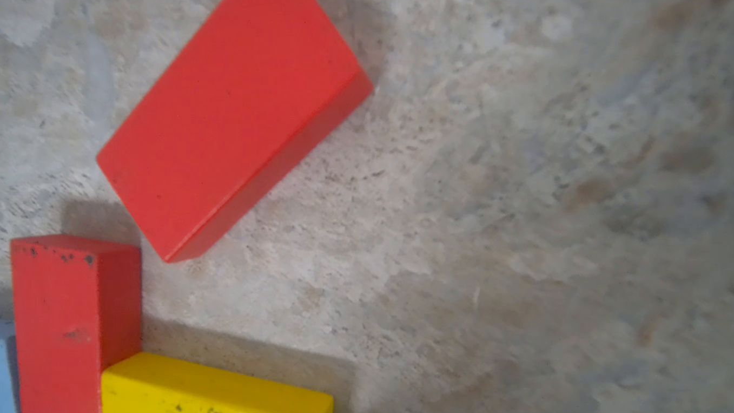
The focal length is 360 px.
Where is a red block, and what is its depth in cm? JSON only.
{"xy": [77, 277], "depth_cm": 9.6}
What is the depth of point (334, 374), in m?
0.10
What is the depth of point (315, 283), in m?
0.09
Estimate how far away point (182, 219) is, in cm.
8.5
